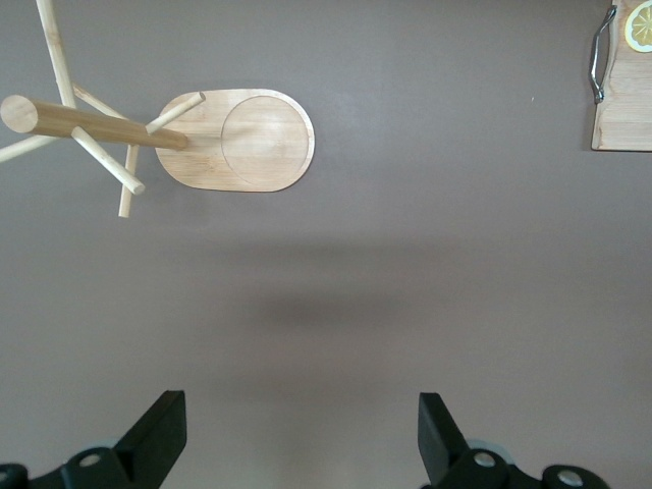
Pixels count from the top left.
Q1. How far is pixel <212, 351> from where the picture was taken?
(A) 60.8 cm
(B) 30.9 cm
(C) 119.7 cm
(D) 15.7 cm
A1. A

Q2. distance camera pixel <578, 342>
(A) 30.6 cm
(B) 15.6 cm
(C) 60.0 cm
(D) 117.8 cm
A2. C

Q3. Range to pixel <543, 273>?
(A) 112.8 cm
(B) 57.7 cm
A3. B

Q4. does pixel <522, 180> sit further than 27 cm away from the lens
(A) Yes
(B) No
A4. A

